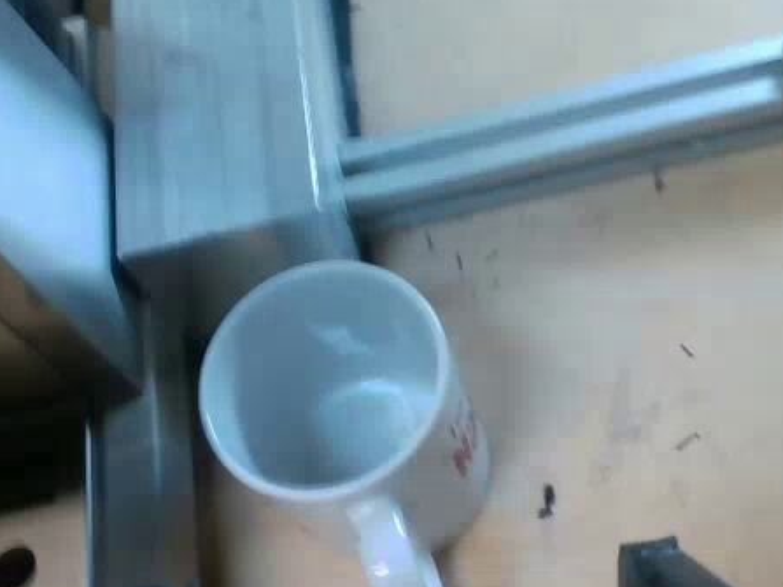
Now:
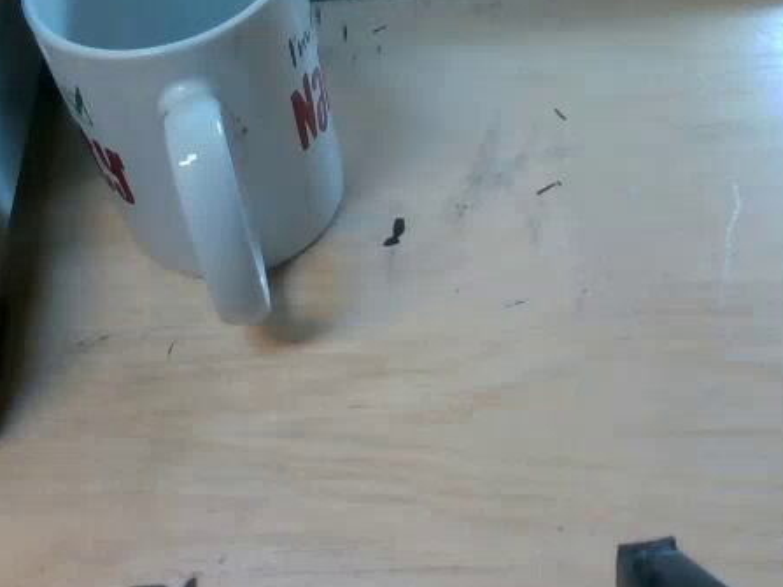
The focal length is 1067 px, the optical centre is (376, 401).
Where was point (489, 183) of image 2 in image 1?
[628, 438]
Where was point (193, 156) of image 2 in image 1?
[385, 570]
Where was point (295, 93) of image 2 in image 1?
[455, 451]
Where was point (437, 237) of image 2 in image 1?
[586, 506]
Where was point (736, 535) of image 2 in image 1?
out of view
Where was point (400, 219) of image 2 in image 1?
[549, 487]
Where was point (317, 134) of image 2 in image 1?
[471, 453]
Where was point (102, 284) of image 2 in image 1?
[285, 575]
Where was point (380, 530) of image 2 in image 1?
out of view
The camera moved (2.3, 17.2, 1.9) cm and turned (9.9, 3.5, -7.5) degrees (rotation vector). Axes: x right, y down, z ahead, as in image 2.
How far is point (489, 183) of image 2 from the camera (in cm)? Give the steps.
Same point in image 1: (628, 438)
Lens distortion: small
With the camera's turn undone = (628, 438) rotated by (-9.9, -3.5, 7.5) degrees = (546, 653)
Disparity in y = 653 - 183 = 470 px
Pixels from centre = 653 - 401 = 252 px
Depth = (focal length * move down - pixels from centre * move ahead) / disparity = (1067 * 17.2 - 252 * 1.9) / 470 = (18352.4 - 478.8) / 470 = 17873.6 / 470 = 38.0 cm
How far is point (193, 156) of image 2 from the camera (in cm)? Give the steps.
Same point in image 1: (385, 570)
Lens distortion: small
With the camera's turn undone = (385, 570) rotated by (-9.9, -3.5, 7.5) degrees = (283, 762)
Disparity in y = 762 - 156 = 606 px
Pixels from centre = 762 - 401 = 361 px
Depth = (focal length * move down - pixels from centre * move ahead) / disparity = (1067 * 17.2 - 361 * 1.9) / 606 = (18352.4 - 685.9) / 606 = 17666.5 / 606 = 29.2 cm
